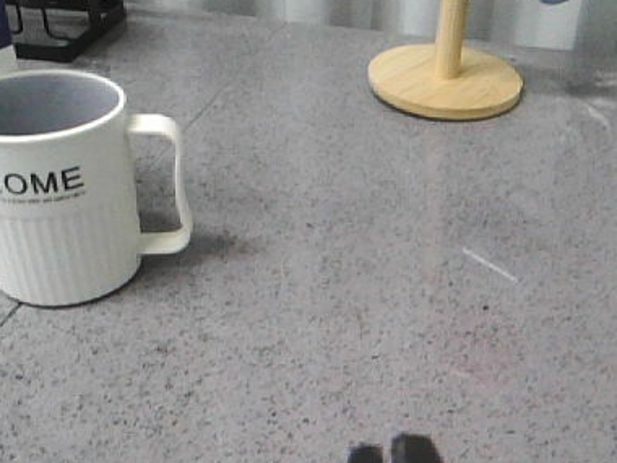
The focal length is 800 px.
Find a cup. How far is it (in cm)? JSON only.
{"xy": [52, 186], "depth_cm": 37.3}
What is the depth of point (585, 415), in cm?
36.7
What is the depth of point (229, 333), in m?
0.40
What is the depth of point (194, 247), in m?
0.47
